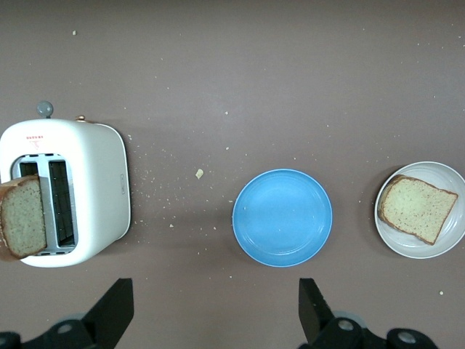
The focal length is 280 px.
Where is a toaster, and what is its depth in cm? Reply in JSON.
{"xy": [76, 156], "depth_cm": 40.4}
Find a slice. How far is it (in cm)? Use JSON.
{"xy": [23, 239], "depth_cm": 37.2}
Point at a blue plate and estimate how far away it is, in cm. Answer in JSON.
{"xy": [283, 211], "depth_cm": 57.2}
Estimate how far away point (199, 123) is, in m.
0.558
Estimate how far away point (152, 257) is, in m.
0.583
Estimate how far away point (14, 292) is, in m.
0.585
